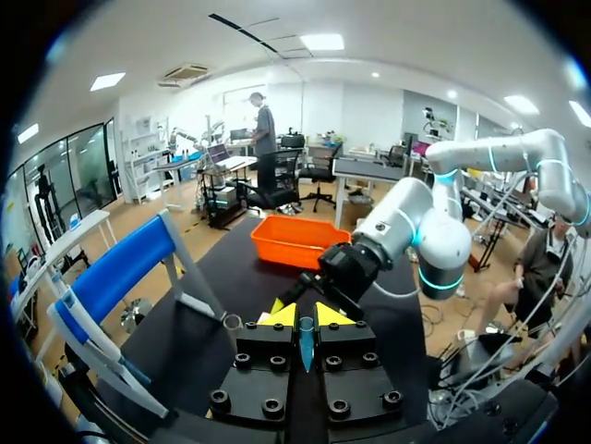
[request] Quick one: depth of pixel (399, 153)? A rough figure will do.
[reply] ~4.0 metres
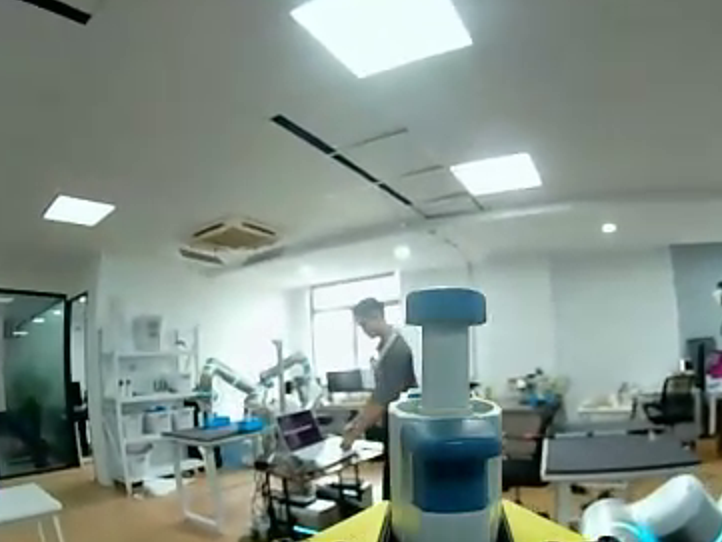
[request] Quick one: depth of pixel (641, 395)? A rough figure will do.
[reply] ~3.7 metres
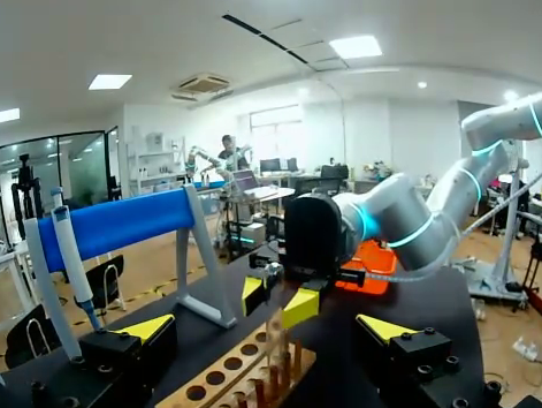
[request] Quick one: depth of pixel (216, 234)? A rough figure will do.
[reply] ~3.3 metres
